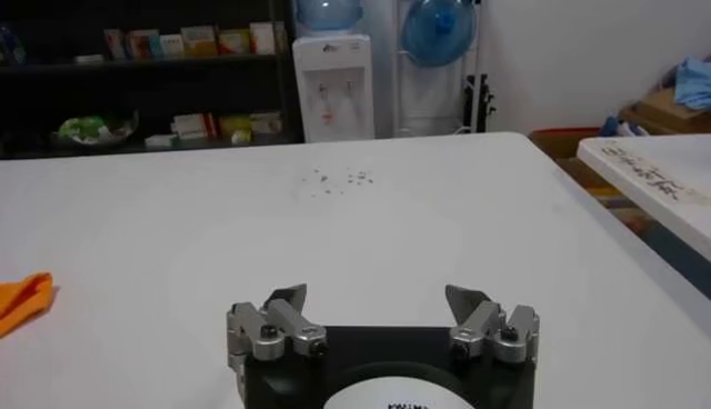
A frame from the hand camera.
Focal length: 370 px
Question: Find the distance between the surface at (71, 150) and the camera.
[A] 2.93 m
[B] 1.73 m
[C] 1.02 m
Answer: B

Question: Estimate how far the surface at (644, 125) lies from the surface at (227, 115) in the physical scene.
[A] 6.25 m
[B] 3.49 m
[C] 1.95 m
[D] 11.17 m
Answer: C

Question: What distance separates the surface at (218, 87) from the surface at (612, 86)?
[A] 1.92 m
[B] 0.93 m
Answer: A

